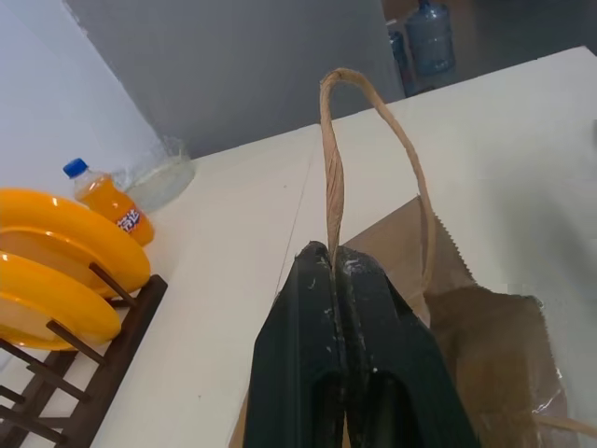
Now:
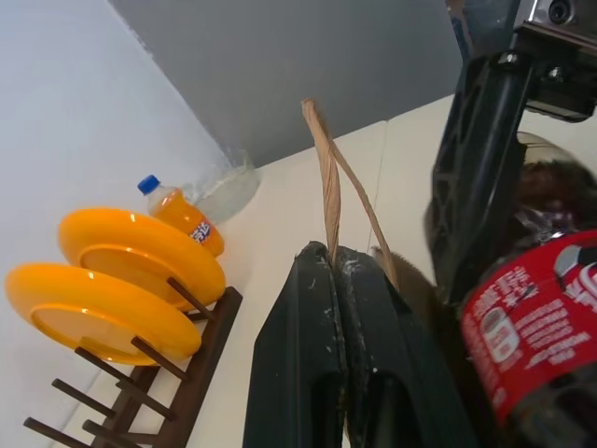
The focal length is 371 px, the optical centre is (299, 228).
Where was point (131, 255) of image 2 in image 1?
[51, 239]
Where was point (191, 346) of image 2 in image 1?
[111, 331]
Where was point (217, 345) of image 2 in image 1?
[138, 331]
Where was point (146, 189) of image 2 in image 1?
[73, 172]
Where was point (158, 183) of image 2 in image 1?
[86, 167]
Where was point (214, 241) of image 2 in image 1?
[143, 229]
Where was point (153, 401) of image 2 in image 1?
[69, 385]
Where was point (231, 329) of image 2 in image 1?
[154, 316]
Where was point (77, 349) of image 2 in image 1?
out of view
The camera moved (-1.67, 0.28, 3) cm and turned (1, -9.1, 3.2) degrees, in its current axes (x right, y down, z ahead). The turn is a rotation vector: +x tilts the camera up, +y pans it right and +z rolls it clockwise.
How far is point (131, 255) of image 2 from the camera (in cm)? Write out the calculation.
Match in image 1: (51, 239)
Lens distortion: small
With the camera's turn undone = (51, 239) rotated by (-1, 9.1, -3.2) degrees = (130, 255)
Disparity in x = 130 - 131 = -1 px, too small to triangulate
Depth ≈ 35.4 cm
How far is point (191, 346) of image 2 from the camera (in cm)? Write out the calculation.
Match in image 1: (111, 331)
Lens distortion: small
With the camera's turn undone = (111, 331) rotated by (-1, 9.1, -3.2) degrees = (185, 340)
Disparity in x = 185 - 191 = -6 px, too small to triangulate
Depth ≈ 36.4 cm
